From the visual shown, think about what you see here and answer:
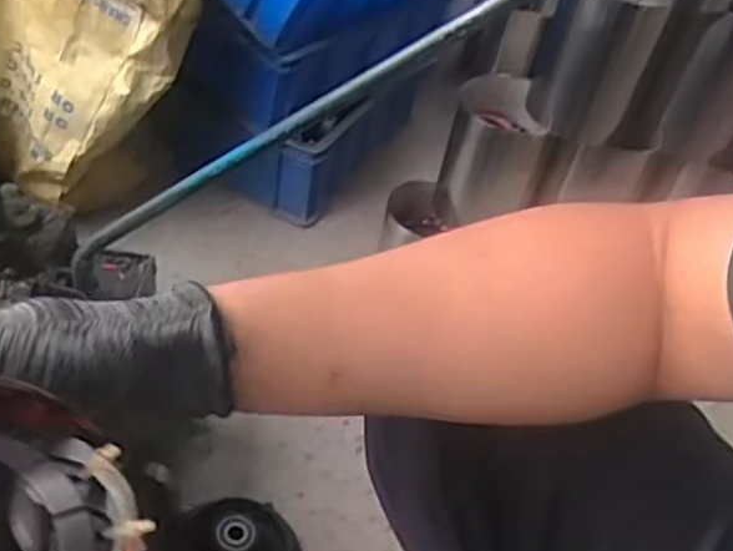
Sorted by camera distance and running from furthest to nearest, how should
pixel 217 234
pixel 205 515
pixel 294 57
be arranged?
pixel 217 234, pixel 294 57, pixel 205 515

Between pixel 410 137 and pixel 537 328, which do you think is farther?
pixel 410 137

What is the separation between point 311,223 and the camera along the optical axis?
4.240 feet

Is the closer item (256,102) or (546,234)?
(546,234)

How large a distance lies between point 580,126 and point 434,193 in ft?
0.803

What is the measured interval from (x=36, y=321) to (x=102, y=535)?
0.097m

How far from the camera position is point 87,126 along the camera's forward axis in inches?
40.35

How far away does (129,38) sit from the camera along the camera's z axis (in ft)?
3.162

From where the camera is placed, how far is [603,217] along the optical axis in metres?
0.428

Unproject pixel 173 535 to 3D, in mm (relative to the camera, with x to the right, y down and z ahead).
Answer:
(-190, 256, 781)

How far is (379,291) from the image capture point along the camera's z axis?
0.386 metres

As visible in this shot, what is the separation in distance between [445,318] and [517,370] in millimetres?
45

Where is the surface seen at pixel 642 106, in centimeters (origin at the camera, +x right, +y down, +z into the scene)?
(29.7, -18.1, 94.7)

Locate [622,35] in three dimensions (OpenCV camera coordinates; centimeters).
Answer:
(26.1, -24.6, 90.3)

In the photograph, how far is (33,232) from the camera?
674 millimetres

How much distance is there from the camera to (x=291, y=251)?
1258 mm

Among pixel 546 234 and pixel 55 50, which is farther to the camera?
pixel 55 50

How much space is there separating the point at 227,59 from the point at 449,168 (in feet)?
1.077

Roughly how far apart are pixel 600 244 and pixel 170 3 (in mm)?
647

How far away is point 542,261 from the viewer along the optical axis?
395 millimetres

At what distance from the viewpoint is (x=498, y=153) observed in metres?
1.005

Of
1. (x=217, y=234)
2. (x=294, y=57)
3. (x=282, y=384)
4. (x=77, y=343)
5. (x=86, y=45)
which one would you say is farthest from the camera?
(x=217, y=234)

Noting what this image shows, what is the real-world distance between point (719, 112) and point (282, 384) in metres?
0.742
